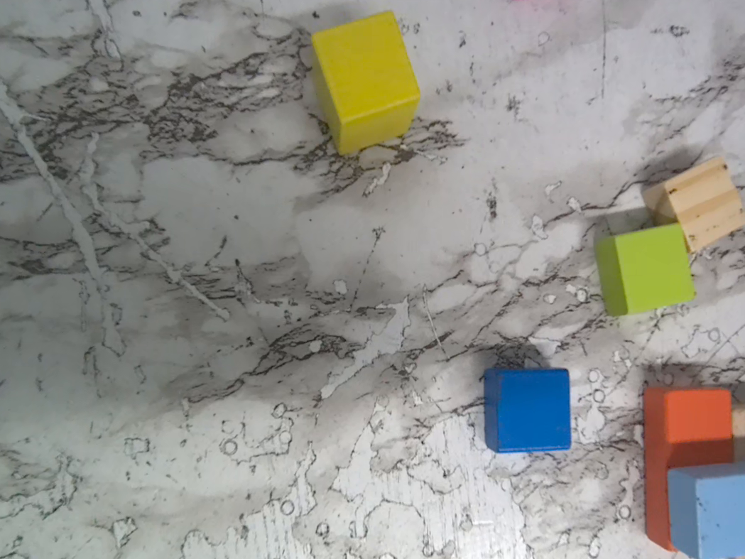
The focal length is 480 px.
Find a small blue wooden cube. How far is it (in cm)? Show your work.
Location: (528, 409)
Opposite edges: (484, 410), (570, 410)
Span in pixels = 570 - 484 = 86 px
Actual span ≈ 3.3 cm
Depth = focal length * actual span / span in pixels = 480 * 3.3 / 86 = 18.4 cm
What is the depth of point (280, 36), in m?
0.188
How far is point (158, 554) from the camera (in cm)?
17.6
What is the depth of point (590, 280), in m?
0.204
